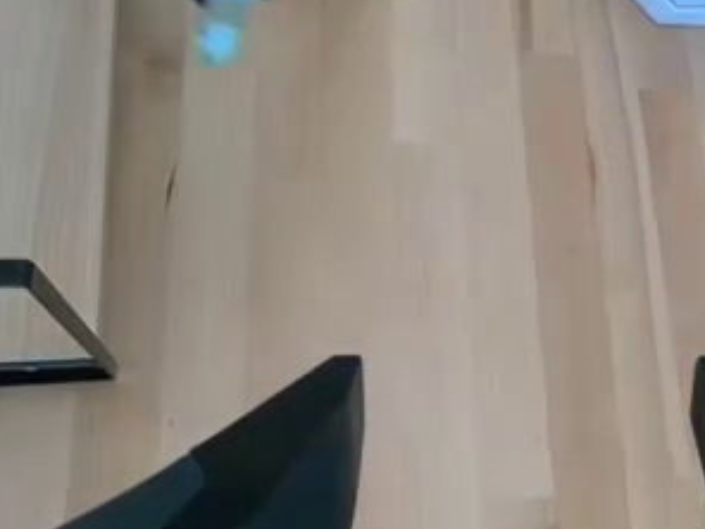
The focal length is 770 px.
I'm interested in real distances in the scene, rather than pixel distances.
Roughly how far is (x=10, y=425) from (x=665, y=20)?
21.32 inches

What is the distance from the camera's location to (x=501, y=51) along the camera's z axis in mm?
568

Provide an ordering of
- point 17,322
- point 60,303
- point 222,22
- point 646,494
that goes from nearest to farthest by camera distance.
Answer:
point 60,303
point 222,22
point 17,322
point 646,494

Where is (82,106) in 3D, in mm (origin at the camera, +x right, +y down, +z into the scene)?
(-156, -93, 469)

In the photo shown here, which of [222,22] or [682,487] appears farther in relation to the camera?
[682,487]

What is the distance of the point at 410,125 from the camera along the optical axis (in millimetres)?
540

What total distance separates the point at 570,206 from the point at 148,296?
0.287 metres

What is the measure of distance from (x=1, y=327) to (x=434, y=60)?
33.2cm

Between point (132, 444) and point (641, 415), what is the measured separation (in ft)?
1.038

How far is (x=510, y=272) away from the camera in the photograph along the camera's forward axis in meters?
0.511

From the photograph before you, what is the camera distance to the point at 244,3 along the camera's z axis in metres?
0.352

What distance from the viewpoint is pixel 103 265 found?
19.16 inches

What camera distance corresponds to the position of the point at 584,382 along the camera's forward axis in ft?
1.611

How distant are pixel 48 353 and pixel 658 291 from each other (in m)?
0.385

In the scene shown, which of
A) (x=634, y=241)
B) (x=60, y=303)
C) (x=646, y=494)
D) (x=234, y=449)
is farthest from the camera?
(x=634, y=241)

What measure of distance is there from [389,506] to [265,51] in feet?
1.039

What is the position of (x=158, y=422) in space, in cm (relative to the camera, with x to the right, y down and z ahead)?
(-11.0, 9.2, 46.0)

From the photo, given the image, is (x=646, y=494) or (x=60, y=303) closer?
(x=60, y=303)

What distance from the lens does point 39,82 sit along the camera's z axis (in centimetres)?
47.1

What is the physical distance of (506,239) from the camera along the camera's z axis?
1.700 feet

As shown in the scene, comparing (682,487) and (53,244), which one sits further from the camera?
(682,487)

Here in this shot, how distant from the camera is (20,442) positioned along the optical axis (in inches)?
17.70

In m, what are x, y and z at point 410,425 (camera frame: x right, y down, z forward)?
(0.037, 0.099, 0.472)
